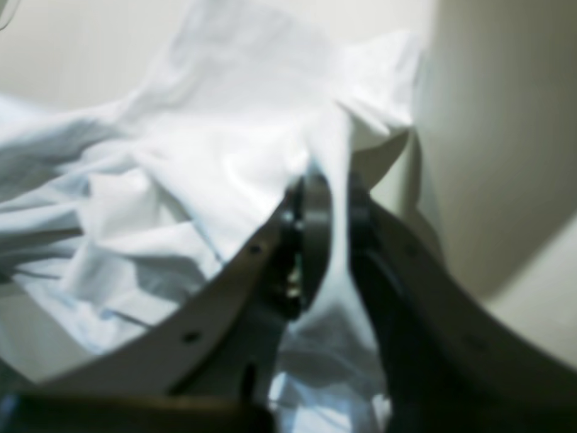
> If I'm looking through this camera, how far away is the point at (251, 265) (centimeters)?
The camera is separated from the point at (251, 265) by 8.0 centimeters.
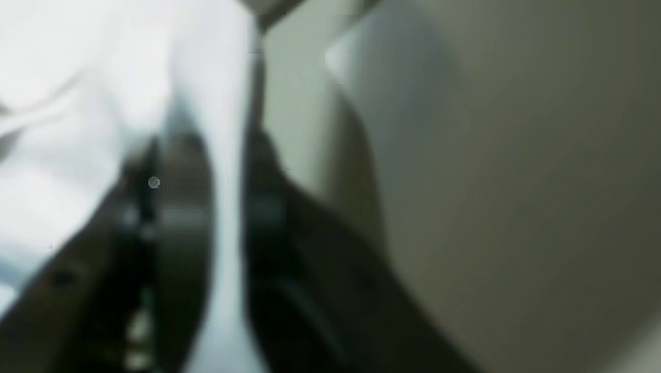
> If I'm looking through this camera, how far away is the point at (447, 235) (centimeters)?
The camera is separated from the point at (447, 235) by 20.2 centimeters.
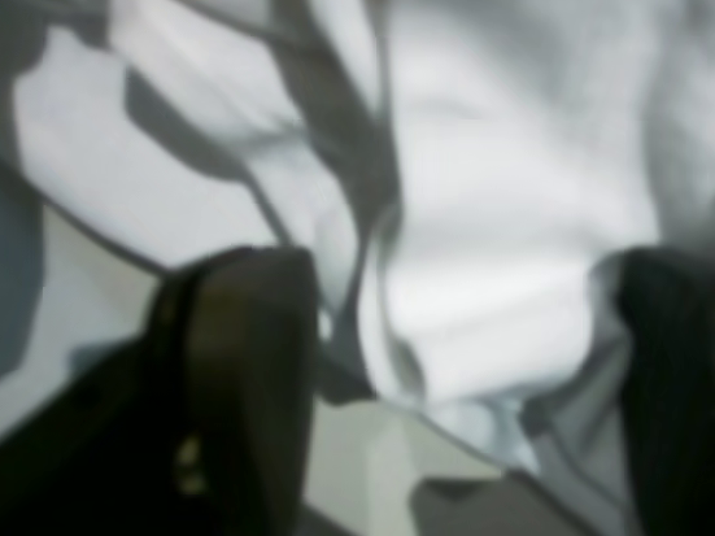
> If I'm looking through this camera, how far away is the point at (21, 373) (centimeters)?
The camera is separated from the point at (21, 373) by 15.7 centimeters.
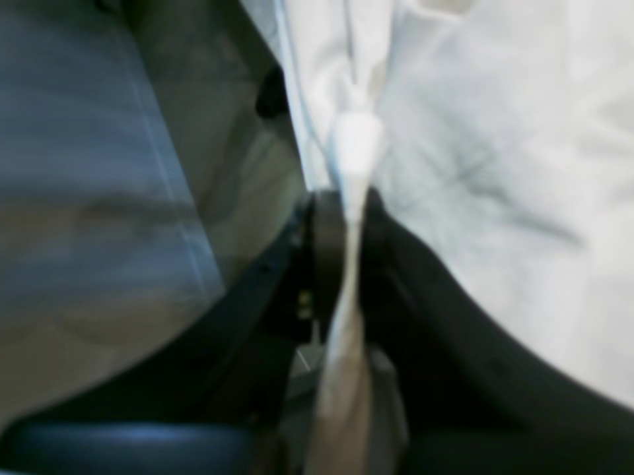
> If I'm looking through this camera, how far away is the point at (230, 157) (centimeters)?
The camera is separated from the point at (230, 157) by 145.5 centimeters.
